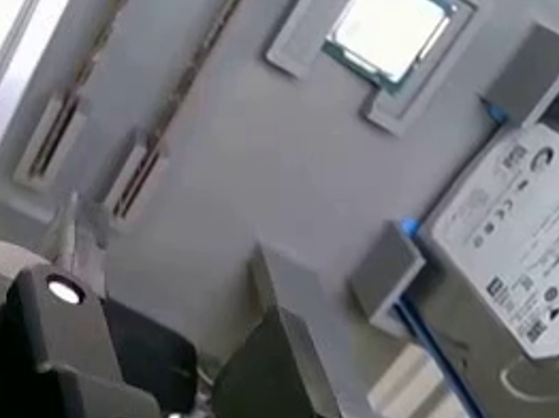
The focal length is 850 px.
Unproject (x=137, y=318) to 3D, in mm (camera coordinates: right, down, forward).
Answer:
(-58, 45, 342)

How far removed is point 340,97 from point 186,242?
0.283 feet

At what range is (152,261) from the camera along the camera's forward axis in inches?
14.35

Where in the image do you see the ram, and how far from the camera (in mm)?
(212, 45), 327 mm

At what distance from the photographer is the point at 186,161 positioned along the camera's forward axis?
351 mm

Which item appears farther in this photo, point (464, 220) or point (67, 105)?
point (464, 220)

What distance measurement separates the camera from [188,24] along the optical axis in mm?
330

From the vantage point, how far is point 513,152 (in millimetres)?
342

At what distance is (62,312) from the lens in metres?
0.11

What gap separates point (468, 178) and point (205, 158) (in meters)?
0.10

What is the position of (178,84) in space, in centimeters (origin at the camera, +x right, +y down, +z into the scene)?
(-4.0, -4.8, 33.7)

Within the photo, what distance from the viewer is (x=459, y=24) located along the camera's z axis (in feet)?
1.11

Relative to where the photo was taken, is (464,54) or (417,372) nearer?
(464,54)

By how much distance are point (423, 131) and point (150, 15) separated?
12.0 centimetres

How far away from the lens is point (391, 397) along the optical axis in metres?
0.42

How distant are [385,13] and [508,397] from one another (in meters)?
0.15

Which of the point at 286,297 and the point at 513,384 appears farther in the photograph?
the point at 286,297

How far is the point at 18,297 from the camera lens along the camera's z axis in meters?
0.11
